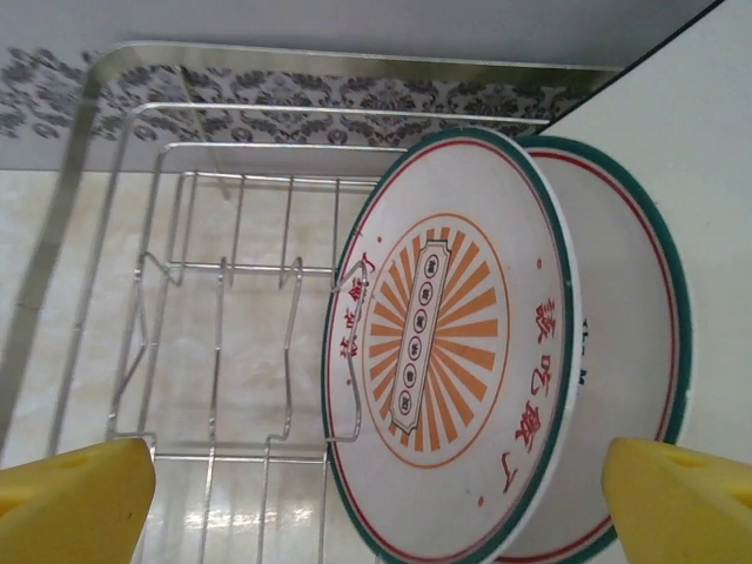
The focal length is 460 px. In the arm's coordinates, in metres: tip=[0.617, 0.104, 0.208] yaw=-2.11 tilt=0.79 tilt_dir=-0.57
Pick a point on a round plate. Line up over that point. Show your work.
Round plate: pixel (468, 335)
Going straight down, the gripper lands at: (367, 455)
Error right in the picture ≈ 0.039 m
Error up in the picture ≈ 0.044 m
Picture right, in the arm's axes = (cos(yaw), sin(yaw)) = (cos(-2.11), sin(-2.11)) = (-0.513, -0.858)
Picture up, in the arm's axes = (-sin(yaw), cos(yaw)) = (0.858, -0.513)
Move = error right · picture right + error up · picture up = 0.039 · (-0.513, -0.858) + 0.044 · (0.858, -0.513) = (0.018, -0.056) m
New position = tip + move = (0.617, 0.104) + (0.018, -0.056) = (0.635, 0.048) m
Length of the move = √(0.018² + (-0.056)²) = 0.059 m
Lined up already (within 0.02 m)? 0.059 ≥ 0.02, so no
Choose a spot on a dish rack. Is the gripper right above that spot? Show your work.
Dish rack: pixel (275, 451)
Going straight down, the gripper lands at: (367, 455)
Error right in the picture ≈ -0.053 m
Error up in the picture ≈ 0.001 m
Picture right, in the arm's axes = (cos(yaw), sin(yaw)) = (cos(-2.11), sin(-2.11)) = (-0.513, -0.858)
Picture up, in the arm's axes = (-sin(yaw), cos(yaw)) = (0.858, -0.513)
Move = error right · picture right + error up · picture up = -0.053 · (-0.513, -0.858) + 0.001 · (0.858, -0.513) = (0.028, 0.045) m
New position = tip + move = (0.617, 0.104) + (0.028, 0.045) = (0.645, 0.149) m
Length of the move = √(0.028² + 0.045²) = 0.053 m
Lined up (within 0.02 m)? 0.053 ≥ 0.02, so no
